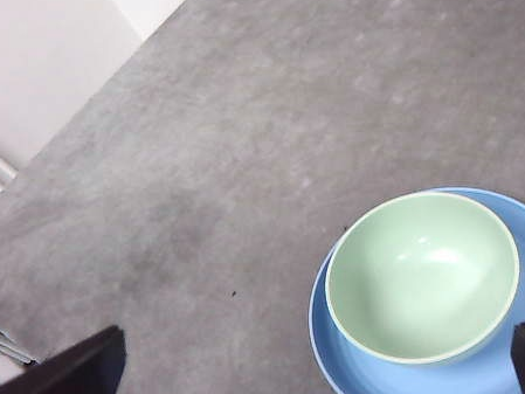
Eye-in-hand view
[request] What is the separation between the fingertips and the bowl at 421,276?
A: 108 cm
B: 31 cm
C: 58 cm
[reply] B
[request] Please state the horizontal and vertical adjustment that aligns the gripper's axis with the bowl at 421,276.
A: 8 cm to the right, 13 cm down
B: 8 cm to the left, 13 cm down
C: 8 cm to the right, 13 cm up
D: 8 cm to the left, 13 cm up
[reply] A
